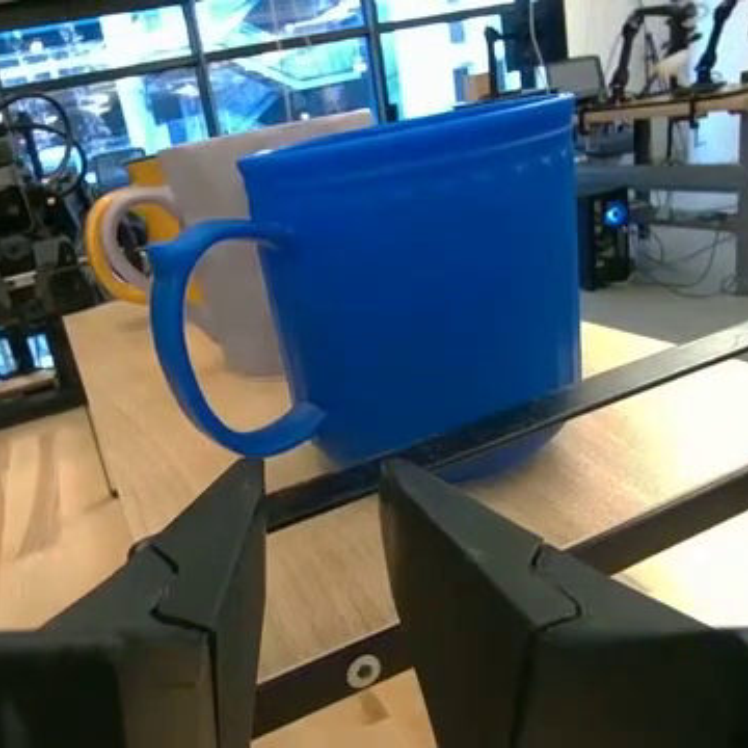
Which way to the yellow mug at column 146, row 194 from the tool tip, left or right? Going by the photo, left.
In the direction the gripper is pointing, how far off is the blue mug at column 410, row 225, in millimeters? Around 65 mm forward.
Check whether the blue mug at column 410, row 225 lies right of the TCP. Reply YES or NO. YES.
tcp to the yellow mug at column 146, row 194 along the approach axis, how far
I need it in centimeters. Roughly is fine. Approx. 28 cm.
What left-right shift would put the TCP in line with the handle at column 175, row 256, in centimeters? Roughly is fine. Roughly 3 cm left for the handle at column 175, row 256.
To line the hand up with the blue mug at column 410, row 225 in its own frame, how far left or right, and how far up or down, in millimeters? You'd move 21 mm right and 32 mm up.
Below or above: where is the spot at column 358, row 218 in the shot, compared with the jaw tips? The spot at column 358, row 218 appears above the jaw tips in the shot.
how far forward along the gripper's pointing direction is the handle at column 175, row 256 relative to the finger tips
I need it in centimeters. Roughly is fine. 5 cm ahead.
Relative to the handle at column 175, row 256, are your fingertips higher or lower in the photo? In the photo, the fingertips appear lower than the handle at column 175, row 256.
